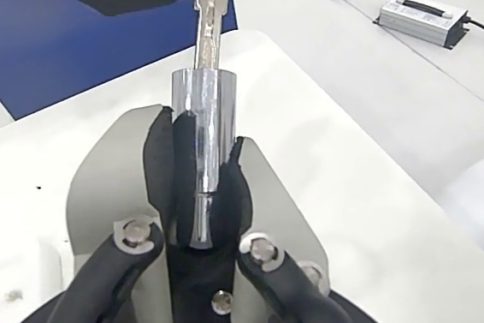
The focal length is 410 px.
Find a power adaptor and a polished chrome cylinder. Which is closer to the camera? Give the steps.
Power adaptor: at (441, 25), depth ≈ 132.9 cm
Polished chrome cylinder: at (205, 93), depth ≈ 11.0 cm
Compare the depths: 11.0 < 132.9
Closer: polished chrome cylinder
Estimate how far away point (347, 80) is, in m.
1.357
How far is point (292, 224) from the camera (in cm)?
9.6
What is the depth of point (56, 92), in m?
0.655
